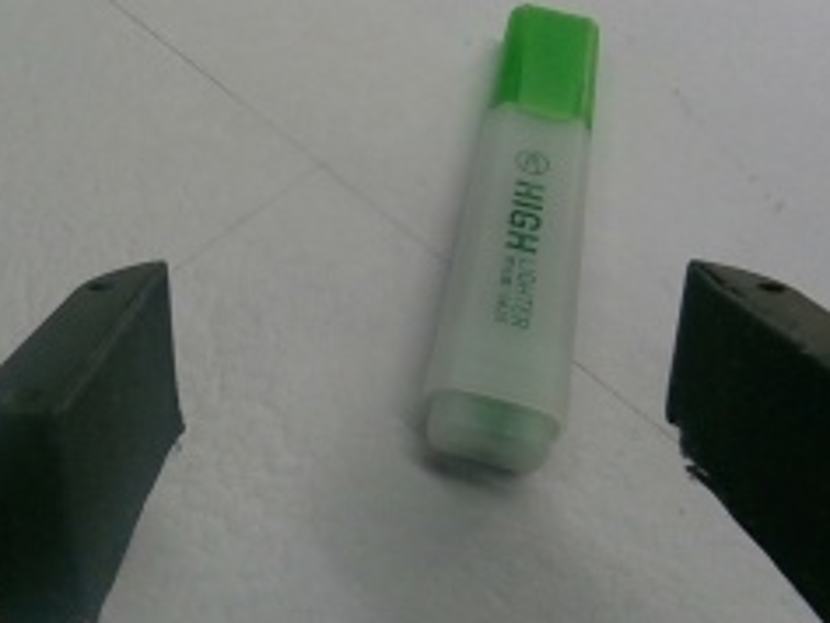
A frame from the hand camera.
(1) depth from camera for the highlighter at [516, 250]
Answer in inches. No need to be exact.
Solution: It's 6 in away.
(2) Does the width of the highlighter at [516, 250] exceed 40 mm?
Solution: no
